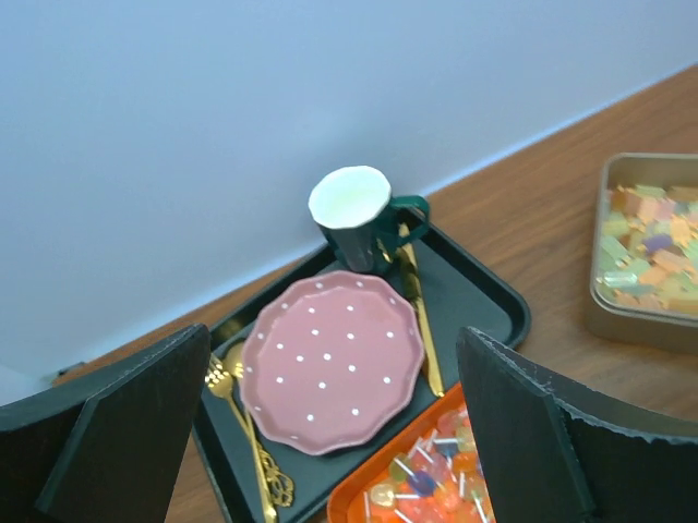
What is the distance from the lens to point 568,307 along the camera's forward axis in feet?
1.377

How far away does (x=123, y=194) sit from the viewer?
418 mm

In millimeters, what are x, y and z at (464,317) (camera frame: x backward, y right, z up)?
(-443, 113, -55)

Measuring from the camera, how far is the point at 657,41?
50.7cm

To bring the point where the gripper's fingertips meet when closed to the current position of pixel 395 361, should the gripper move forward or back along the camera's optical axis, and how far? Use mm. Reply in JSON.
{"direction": "forward", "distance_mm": 278}

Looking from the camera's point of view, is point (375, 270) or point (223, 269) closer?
point (375, 270)

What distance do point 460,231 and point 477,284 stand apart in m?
0.080

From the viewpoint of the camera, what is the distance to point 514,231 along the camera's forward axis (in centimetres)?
48.7

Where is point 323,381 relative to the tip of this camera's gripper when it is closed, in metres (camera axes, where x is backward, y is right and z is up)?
(-0.288, -0.025, -0.095)

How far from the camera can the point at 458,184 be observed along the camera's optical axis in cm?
54.9

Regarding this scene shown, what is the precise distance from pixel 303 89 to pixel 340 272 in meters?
0.198

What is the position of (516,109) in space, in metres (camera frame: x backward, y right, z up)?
(-0.511, 0.194, 0.188)

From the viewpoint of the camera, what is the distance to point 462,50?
42.8cm

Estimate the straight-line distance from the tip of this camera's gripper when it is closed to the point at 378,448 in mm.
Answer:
285

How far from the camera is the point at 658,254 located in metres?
0.412

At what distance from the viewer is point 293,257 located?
1.829 ft

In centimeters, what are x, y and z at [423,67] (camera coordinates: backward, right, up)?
(-42.7, 6.8, 20.0)

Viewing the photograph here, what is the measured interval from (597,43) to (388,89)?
0.256 meters

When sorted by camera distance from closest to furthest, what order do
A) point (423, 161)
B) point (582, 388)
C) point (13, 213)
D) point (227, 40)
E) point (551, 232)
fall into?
point (582, 388) → point (227, 40) → point (13, 213) → point (551, 232) → point (423, 161)

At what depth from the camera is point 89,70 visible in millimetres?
331

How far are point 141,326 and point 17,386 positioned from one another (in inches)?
6.40

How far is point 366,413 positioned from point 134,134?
0.335 metres

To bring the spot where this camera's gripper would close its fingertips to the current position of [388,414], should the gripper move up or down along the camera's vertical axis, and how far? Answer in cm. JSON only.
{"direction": "down", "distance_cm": 11.2}

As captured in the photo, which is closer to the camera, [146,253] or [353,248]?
[353,248]

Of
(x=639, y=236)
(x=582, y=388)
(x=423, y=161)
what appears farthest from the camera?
(x=423, y=161)

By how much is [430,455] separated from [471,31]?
40.3cm

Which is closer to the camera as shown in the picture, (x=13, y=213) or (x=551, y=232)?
(x=13, y=213)
